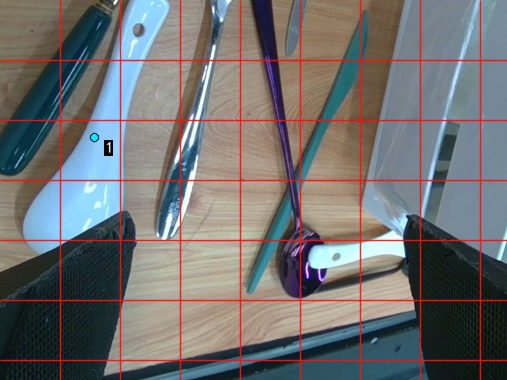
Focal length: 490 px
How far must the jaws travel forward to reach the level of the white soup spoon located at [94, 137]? 7.0 cm.
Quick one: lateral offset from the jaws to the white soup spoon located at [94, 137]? 8.1 cm to the left.
